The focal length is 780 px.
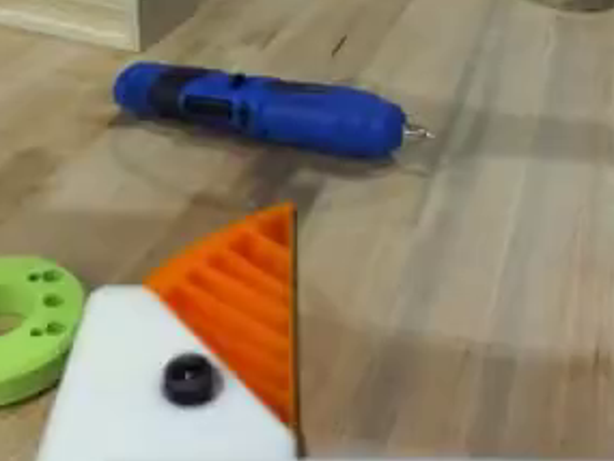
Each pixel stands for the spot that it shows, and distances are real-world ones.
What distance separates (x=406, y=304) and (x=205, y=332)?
0.282 m

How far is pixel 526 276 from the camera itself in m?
0.445

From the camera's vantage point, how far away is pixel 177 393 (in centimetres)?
12.7

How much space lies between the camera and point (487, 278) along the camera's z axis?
44.2cm

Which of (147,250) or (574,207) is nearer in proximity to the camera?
(147,250)

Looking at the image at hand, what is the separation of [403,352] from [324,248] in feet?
0.288

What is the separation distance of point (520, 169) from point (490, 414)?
221 millimetres

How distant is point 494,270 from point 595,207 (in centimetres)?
10.4

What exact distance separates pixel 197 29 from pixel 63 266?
342mm

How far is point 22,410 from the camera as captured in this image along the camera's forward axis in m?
0.350

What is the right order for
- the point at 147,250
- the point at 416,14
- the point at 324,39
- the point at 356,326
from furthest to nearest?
the point at 416,14, the point at 324,39, the point at 147,250, the point at 356,326

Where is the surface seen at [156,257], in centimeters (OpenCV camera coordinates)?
(-8.5, 1.5, 44.0)

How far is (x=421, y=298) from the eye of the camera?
0.425 m

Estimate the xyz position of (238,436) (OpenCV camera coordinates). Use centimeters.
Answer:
(-1.1, 3.1, 12.2)

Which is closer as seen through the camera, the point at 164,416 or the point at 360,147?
the point at 164,416

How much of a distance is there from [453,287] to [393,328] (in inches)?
1.93

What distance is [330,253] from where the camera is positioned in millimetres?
451

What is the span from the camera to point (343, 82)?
0.628 m

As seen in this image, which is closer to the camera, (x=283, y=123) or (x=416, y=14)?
(x=283, y=123)

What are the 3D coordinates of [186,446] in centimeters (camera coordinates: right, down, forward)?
(-1.8, 3.2, 11.9)

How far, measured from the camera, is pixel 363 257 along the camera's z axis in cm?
45.1

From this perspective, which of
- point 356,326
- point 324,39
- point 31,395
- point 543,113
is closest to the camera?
point 31,395

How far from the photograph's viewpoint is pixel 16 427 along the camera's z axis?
342 millimetres
